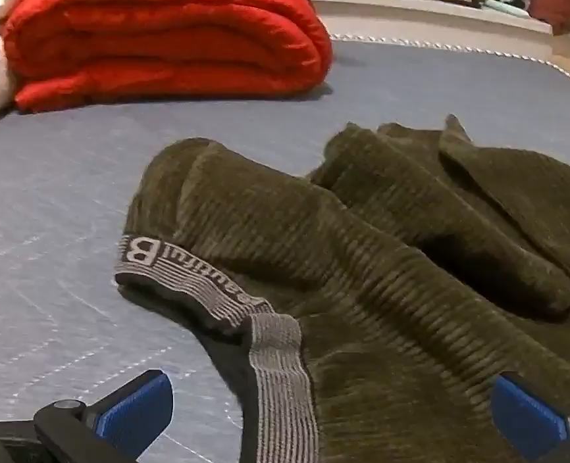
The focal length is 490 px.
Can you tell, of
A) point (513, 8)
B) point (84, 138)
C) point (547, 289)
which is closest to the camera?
point (547, 289)

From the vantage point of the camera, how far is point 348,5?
128.0 cm

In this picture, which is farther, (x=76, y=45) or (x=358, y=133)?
(x=76, y=45)

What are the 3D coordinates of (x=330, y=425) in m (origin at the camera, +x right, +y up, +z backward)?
(0.026, -0.120, -0.285)

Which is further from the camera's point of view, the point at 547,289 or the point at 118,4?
the point at 118,4

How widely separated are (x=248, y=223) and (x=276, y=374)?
0.125 meters

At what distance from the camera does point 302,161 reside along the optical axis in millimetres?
639

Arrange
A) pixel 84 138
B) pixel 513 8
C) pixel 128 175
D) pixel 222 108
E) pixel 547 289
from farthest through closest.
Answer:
pixel 513 8 > pixel 222 108 > pixel 84 138 > pixel 128 175 > pixel 547 289

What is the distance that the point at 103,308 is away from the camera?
391 millimetres

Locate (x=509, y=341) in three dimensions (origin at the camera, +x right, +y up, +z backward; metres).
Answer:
(0.148, -0.073, -0.296)

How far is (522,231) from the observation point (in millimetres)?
446

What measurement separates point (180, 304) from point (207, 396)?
99 millimetres

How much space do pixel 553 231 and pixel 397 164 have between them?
7.21 inches

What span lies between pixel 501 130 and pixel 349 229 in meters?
0.568

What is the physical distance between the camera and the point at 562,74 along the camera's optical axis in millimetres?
1277

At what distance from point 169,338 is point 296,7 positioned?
622 millimetres

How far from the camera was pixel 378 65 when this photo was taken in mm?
1110

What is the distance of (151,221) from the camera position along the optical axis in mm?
405

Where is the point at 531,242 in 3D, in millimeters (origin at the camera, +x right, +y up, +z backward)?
(237, -8, -432)

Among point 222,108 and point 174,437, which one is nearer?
point 174,437

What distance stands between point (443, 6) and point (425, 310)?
4.113 ft

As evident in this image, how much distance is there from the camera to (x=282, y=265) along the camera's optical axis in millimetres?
372

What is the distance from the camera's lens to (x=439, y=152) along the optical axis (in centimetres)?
58.6
